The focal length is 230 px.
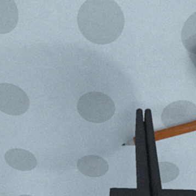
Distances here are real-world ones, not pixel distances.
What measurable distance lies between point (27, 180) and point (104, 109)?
0.105 metres

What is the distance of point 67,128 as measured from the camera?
0.177 metres

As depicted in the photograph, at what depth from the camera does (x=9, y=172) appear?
0.209 m

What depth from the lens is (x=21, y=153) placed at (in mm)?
195

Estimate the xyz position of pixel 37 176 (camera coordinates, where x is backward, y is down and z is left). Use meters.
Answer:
(-0.209, 0.068, 0.052)

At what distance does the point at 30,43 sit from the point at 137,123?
0.080 metres

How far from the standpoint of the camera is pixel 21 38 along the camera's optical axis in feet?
0.469

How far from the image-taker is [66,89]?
0.159 meters

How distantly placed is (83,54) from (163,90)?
2.25 inches

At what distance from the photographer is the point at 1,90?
0.538ft

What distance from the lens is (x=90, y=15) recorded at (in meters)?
0.131

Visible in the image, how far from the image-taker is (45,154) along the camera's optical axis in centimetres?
19.4

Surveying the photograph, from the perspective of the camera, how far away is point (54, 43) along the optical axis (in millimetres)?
142

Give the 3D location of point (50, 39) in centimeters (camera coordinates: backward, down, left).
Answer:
(-14.1, -3.5, 2.8)

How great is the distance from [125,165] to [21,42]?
0.400ft

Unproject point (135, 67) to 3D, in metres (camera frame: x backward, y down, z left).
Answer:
(-0.145, -0.019, -0.024)
